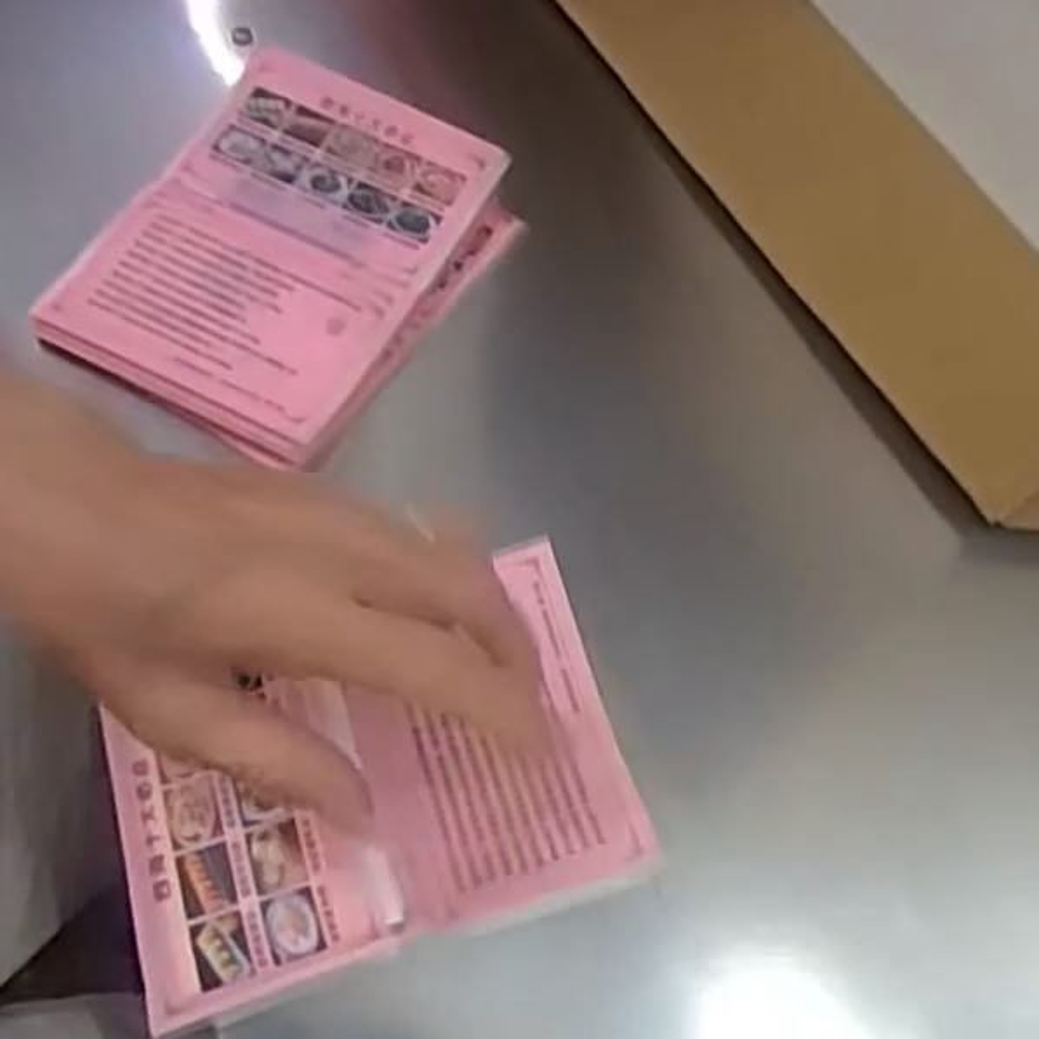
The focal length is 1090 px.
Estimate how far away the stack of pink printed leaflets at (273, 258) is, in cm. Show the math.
Edge pixels: (417, 108), (158, 401)
Physical size ≈ 16.1 cm
Size in the image = √((417 − 158)² + (401 − 108)²) = 391 px
Depth = focal length × physical size / size in the image = 1090 × 16.1 / 391 = 44.9 cm
